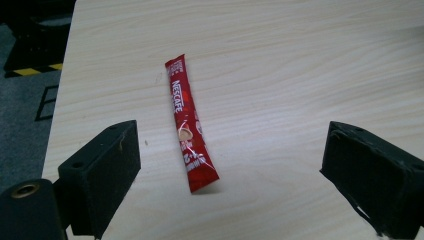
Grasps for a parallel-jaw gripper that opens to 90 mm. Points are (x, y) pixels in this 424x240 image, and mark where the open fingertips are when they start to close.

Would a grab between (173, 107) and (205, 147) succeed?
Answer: No

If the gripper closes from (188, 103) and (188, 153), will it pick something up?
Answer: No

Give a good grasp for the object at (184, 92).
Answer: [[163, 118], [206, 108]]

